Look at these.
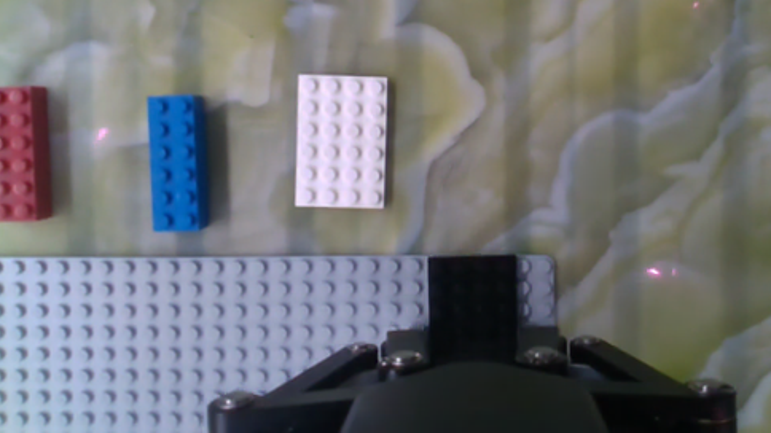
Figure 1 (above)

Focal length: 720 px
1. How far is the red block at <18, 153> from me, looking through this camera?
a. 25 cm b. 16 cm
a
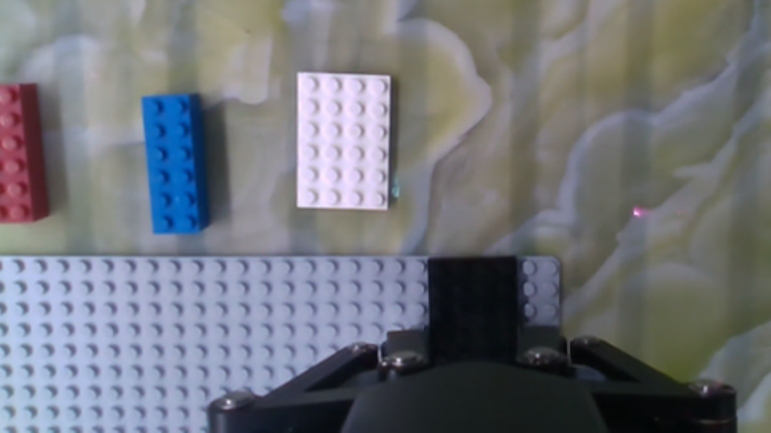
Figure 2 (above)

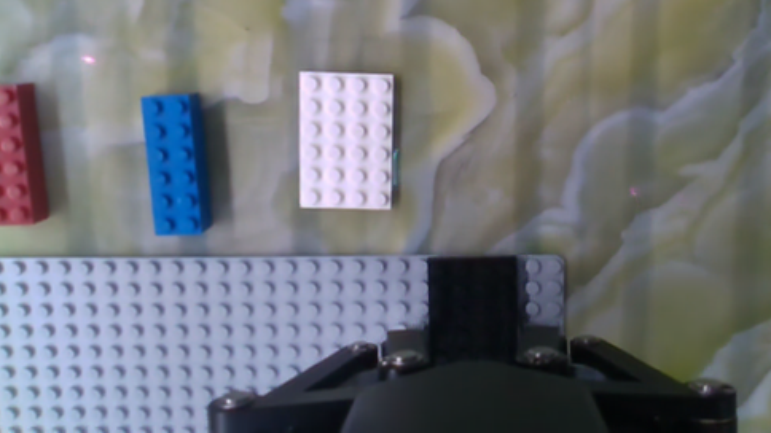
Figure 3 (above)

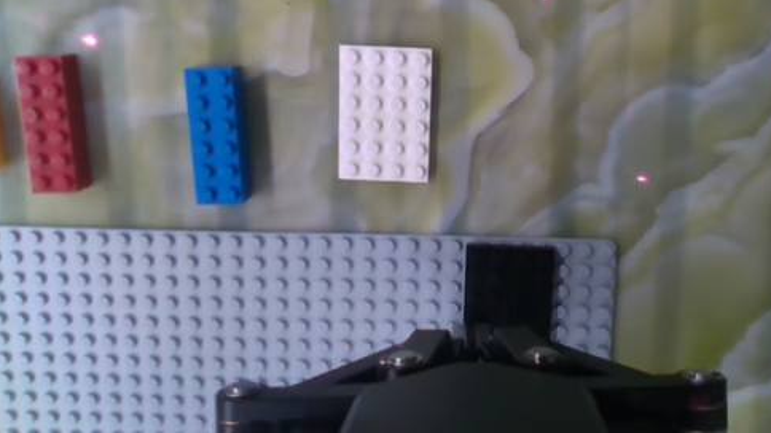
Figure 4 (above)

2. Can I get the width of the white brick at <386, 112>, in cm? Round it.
3 cm
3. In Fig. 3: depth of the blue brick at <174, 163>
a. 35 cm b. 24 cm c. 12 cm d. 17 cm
b
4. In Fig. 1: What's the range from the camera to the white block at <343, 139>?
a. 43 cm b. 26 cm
b
